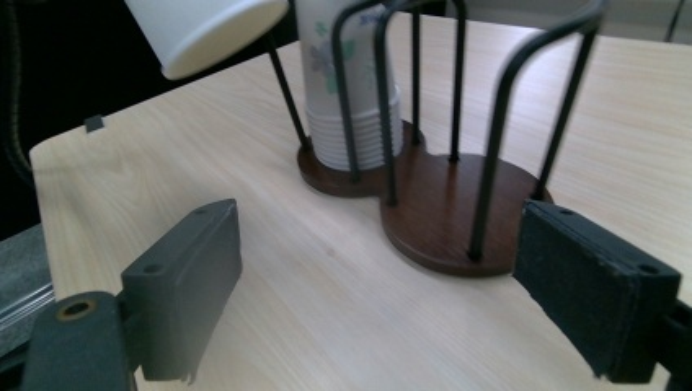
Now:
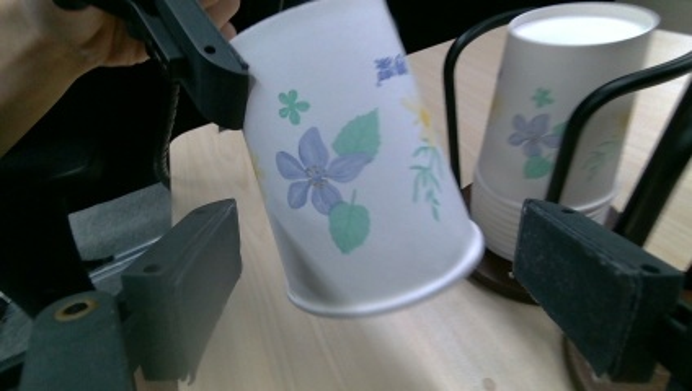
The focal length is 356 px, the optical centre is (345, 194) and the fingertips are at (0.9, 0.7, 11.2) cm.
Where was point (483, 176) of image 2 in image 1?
[309, 106]
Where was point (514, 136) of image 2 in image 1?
[315, 63]
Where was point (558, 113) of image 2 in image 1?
[330, 38]
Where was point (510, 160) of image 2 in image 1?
[317, 83]
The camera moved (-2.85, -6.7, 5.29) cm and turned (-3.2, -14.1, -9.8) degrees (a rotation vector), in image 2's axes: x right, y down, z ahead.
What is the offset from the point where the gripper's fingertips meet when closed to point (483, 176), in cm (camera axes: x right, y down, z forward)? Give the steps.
Same point in image 1: (309, 106)
Lens distortion: small
Without the rotation = (309, 106) rotated by (3.2, 14.1, 9.8) degrees = (415, 86)
Shift in y = 86 - 176 = -90 px
Pixels from centre = 86 - 194 = -108 px
Depth = (focal length * move down - pixels from centre * move ahead) / shift = (356 * (-6.7) - (-108) * 5.29) / (-90) = (-2385.2 - (-571.32)) / (-90) = -1813.88 / (-90) = 20.2 cm
Right of the camera = (x - centre x) * depth / focal length = (483 - 345) * 20.2 / 356 = 7.8 cm
Down from the camera = (y - centre y) * depth / focal length = (176 - 194) * 20.2 / 356 = -1.0 cm
Offset = (right, down, depth) - fingertips = (7.8, -1.0, 20.2) - (0.9, 0.7, 11.2) = (6.9, -1.7, 9.0) cm
Would closing now pinch that exact spot? no
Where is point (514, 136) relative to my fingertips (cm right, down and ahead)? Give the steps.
Same point in image 1: (315, 63)
Lens distortion: small
Without the rotation = (315, 63) rotated by (3.2, 14.1, 9.8) degrees = (429, 42)
Shift in y = 42 - 136 = -94 px
Pixels from centre = 42 - 194 = -152 px
Depth = (focal length * move down - pixels from centre * move ahead) / shift = (356 * (-6.7) - (-152) * 5.29) / (-94) = (-2385.2 - (-804.08)) / (-94) = -1581.12 / (-94) = 16.8 cm
Right of the camera = (x - centre x) * depth / focal length = (514 - 345) * 16.8 / 356 = 8.0 cm
Down from the camera = (y - centre y) * depth / focal length = (136 - 194) * 16.8 / 356 = -2.7 cm
Offset = (right, down, depth) - fingertips = (8.0, -2.7, 16.8) - (0.9, 0.7, 11.2) = (7.1, -3.4, 5.6) cm
Would closing now pinch that exact spot? no
